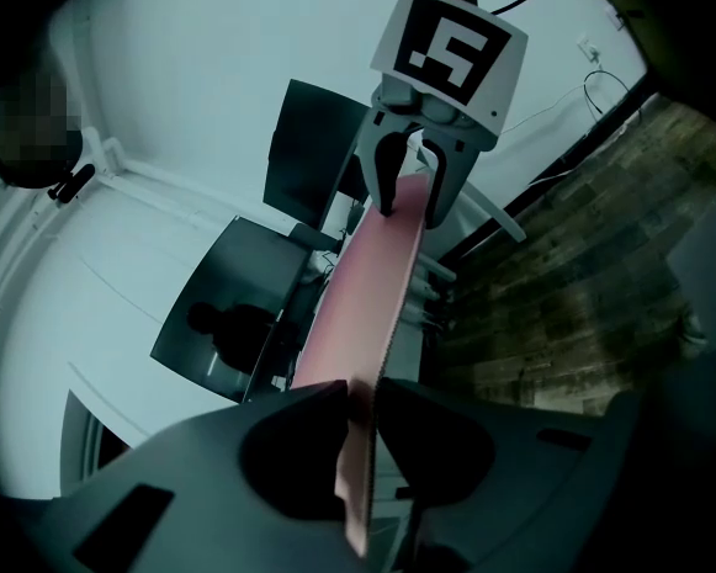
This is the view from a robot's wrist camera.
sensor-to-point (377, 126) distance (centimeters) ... 12.8
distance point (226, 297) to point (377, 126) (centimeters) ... 63.4
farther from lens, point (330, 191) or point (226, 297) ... point (330, 191)
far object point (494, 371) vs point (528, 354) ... point (494, 371)
